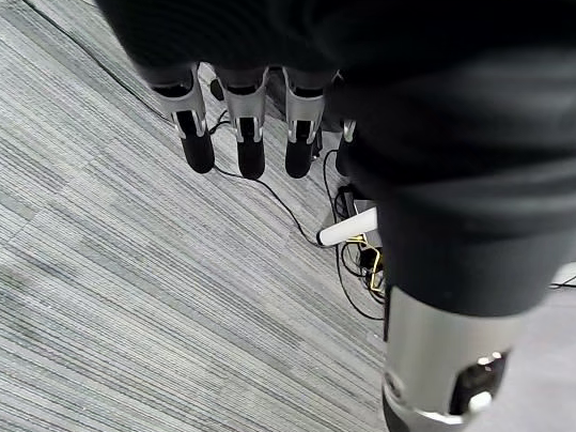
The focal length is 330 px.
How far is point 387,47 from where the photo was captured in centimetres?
5.1

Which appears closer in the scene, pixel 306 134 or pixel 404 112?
pixel 404 112

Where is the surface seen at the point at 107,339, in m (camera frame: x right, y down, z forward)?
(-0.303, 0.208, 0.551)

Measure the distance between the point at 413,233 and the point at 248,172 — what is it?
0.123 meters

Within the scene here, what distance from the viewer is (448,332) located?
0.072m

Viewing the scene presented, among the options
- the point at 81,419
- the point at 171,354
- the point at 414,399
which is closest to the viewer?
the point at 414,399

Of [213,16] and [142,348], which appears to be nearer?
[213,16]

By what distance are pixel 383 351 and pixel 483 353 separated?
3.152 feet

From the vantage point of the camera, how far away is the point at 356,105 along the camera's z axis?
0.207 ft

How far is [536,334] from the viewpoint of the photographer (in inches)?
30.70

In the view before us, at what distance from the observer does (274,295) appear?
780 millimetres

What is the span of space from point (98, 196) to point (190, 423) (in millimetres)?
449

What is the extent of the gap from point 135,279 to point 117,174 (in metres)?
0.206

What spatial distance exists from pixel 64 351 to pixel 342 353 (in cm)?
60.9

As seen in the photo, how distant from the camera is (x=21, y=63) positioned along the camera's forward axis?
2.055 feet

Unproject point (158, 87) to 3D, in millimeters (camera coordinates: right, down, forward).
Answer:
(-44, -44, 119)

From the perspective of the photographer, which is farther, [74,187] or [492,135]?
[74,187]

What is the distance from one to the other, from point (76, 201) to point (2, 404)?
325mm

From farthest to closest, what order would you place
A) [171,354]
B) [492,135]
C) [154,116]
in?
[154,116]
[171,354]
[492,135]

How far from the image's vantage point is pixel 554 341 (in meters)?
0.739

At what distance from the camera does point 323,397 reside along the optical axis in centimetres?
76.8

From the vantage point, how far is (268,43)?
0.068m

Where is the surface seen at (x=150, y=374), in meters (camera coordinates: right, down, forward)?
(-0.242, 0.279, 0.570)
